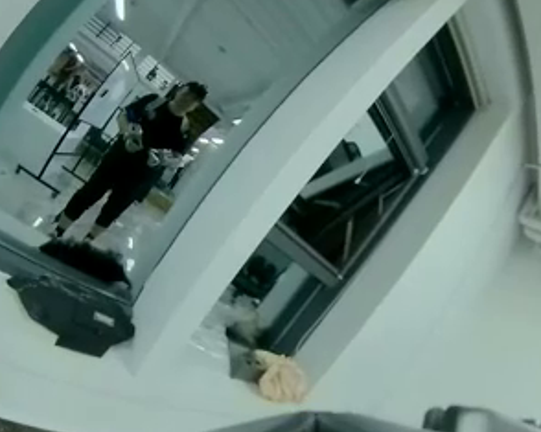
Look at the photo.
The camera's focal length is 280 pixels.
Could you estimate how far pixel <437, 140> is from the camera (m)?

approx. 1.474 m

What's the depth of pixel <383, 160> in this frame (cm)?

approx. 155.6 cm

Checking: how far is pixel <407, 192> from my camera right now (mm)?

approx. 1386 mm

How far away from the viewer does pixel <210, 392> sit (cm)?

approx. 85.8 cm

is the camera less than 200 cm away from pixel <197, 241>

yes

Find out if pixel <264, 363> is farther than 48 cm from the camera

yes

